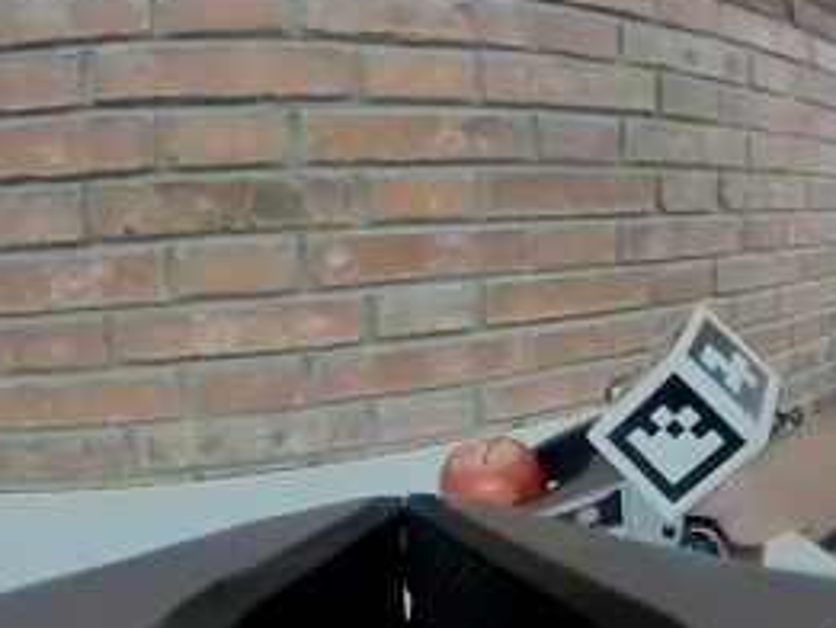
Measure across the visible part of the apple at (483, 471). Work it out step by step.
Real size ≈ 7.3 cm
Edge pixels: (440, 471), (546, 471)
Apparent size = 546 − 440 = 106 px
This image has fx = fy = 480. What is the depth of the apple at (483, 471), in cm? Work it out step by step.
Distance from the camera = focal length × real size ÷ apparent size = 480 × 7.3 ÷ 106 = 33.1 cm
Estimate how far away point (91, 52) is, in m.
0.351
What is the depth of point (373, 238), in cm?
46.0
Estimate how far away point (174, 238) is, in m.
0.410
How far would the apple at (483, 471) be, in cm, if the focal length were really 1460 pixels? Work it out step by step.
Distance from the camera = focal length × real size ÷ apparent size = 1460 × 7.3 ÷ 106 = 100.5 cm
